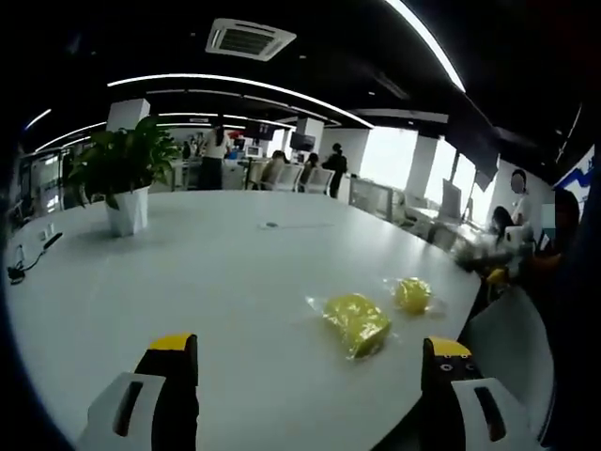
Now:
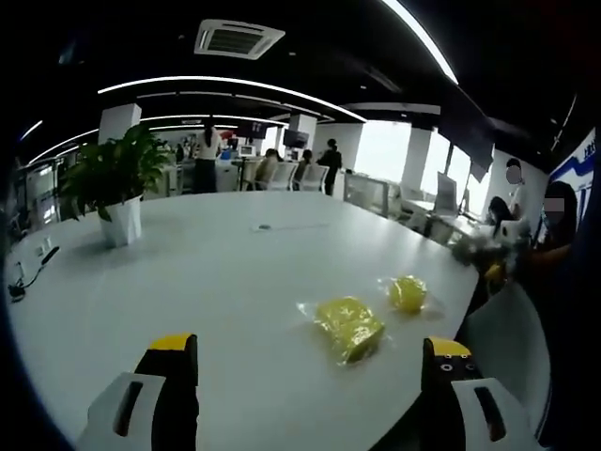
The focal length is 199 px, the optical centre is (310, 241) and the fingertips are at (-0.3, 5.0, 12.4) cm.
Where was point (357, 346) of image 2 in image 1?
[365, 340]
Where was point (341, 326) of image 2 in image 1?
[349, 321]
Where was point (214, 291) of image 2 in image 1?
[219, 285]
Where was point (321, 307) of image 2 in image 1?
[330, 302]
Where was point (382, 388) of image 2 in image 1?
[388, 384]
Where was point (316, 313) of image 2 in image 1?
[325, 308]
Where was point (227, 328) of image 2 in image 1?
[232, 322]
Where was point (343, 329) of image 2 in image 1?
[351, 324]
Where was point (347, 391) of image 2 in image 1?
[354, 386]
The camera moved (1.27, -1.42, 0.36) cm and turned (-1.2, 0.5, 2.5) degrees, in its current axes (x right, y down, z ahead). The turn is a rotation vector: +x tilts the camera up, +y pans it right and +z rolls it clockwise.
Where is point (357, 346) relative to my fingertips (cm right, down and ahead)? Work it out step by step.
Match in image 1: (365, 340)
Lens distortion: significant, but it mostly cancels in the depth
Corrected for the turn = (365, 340) rotated by (1.2, -0.5, -2.5) degrees = (367, 332)
Disparity in y = 332 - 346 = -14 px
Pixels from centre = 332 - 241 = 91 px
Depth = (focal length * move down - pixels from centre * move ahead) / disparity = (199 * (-1.42) - 91 * 0.36) / (-14) = (-282.58 - 32.76) / (-14) = -315.34 / (-14) = 22.5 cm
Right of the camera ~ 6.1 cm
Down from the camera ~ 13.3 cm
From the fingertips = (right, down, depth) - fingertips = (6.1, 13.3, 22.5) - (-0.3, 5.0, 12.4) = (6.4, 8.3, 10.1) cm
Would closing now pinch that exact spot? no
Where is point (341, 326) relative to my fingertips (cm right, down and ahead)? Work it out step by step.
Match in image 1: (349, 321)
Lens distortion: small
Corrected for the turn = (349, 321) rotated by (1.2, -0.5, -2.5) degrees = (350, 314)
Disparity in y = 314 - 326 = -12 px
Pixels from centre = 314 - 241 = 73 px
Depth = (focal length * move down - pixels from centre * move ahead) / disparity = (199 * (-1.42) - 73 * 0.36) / (-12) = (-282.58 - 26.28) / (-12) = -308.86 / (-12) = 25.7 cm
Right of the camera ~ 4.4 cm
Down from the camera ~ 11.8 cm
From the fingertips = (right, down, depth) - fingertips = (4.4, 11.8, 25.7) - (-0.3, 5.0, 12.4) = (4.7, 6.8, 13.3) cm
Would closing now pinch that exact spot? no
